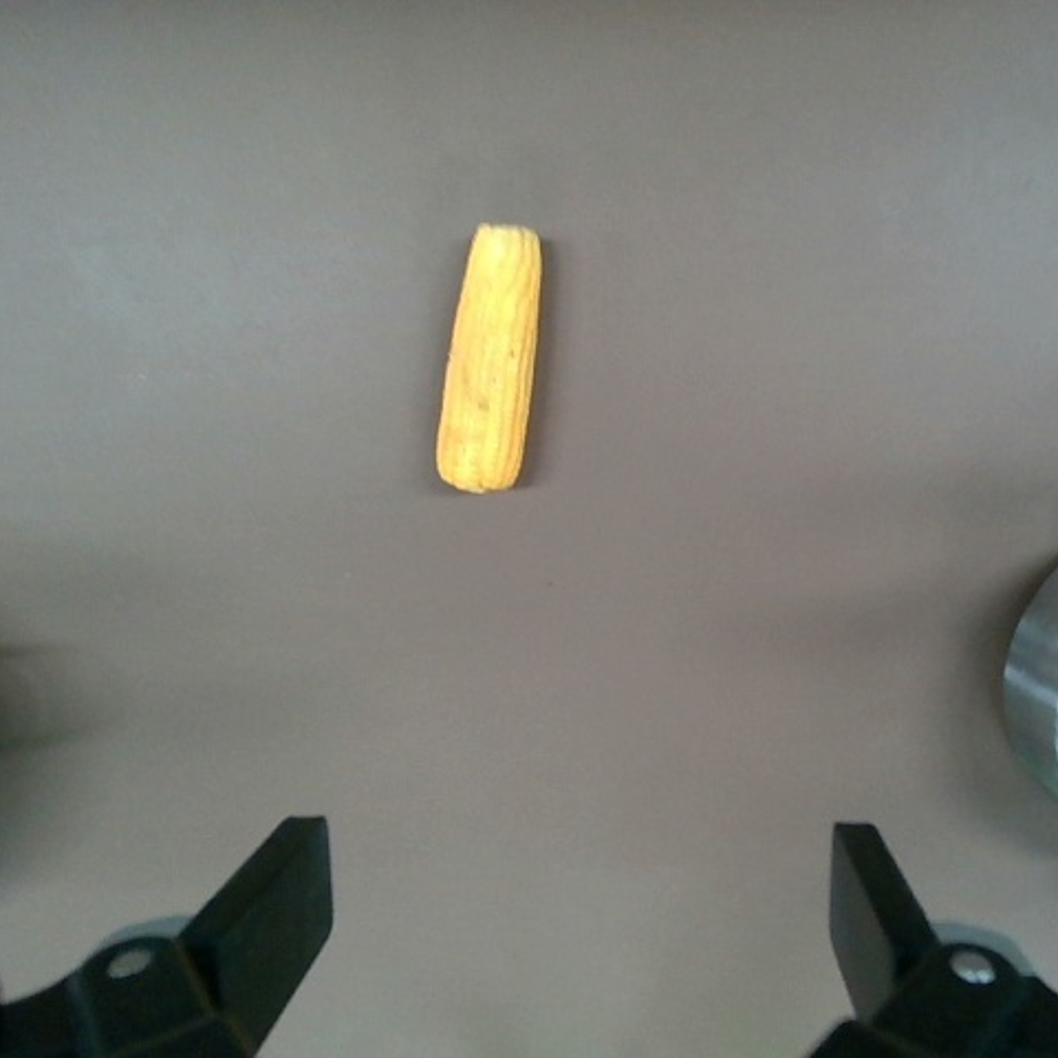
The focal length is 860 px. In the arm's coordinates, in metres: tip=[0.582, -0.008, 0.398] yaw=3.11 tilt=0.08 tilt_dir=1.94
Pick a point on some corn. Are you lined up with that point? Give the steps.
Corn: pixel (499, 303)
Going straight down, the gripper lands at: (604, 510)
Offset right in the picture ≈ -0.057 m
Offset up in the picture ≈ 0.128 m
Picture right, in the arm's axes = (cos(yaw), sin(yaw)) = (cos(3.11), sin(3.11)) = (-1.000, 0.032)
Picture up, in the arm's axes = (-sin(yaw), cos(yaw)) = (-0.032, -1.000)
Move = offset right * picture right + offset up * picture up = -0.057 * (-1.000, 0.032) + 0.128 * (-0.032, -1.000) = (0.053, -0.130) m
New position = tip + move = (0.582, -0.008) + (0.053, -0.130) = (0.635, -0.138) m
Length of the move = sqrt(0.053^2 + (-0.130)^2) = 0.140 m
Lined up (within 0.02 m)? 0.140 >= 0.02, so no
